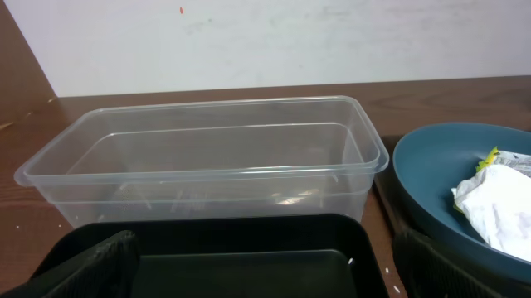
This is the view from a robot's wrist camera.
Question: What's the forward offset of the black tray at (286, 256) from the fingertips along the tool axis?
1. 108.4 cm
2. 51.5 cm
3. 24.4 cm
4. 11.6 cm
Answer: 4.

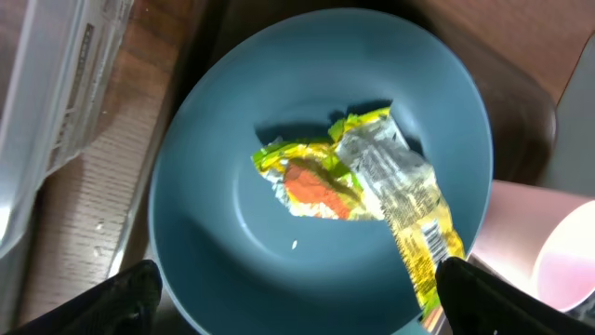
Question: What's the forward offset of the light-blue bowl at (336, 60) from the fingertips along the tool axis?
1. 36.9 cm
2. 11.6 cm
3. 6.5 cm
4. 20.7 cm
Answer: 2.

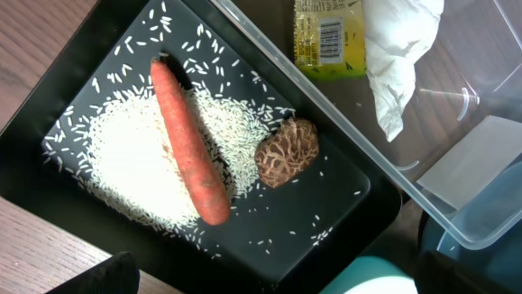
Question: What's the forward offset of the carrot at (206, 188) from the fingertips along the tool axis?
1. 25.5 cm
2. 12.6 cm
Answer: 2.

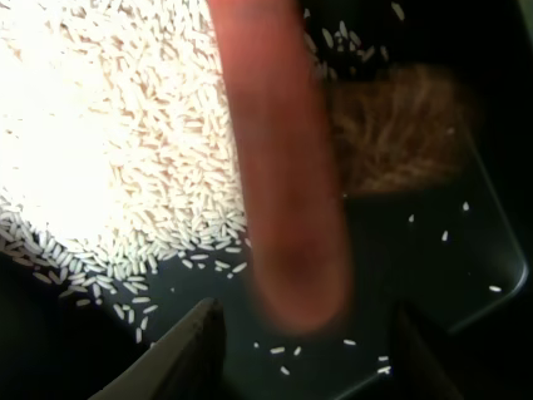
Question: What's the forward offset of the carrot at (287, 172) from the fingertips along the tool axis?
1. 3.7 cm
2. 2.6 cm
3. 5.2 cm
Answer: 3.

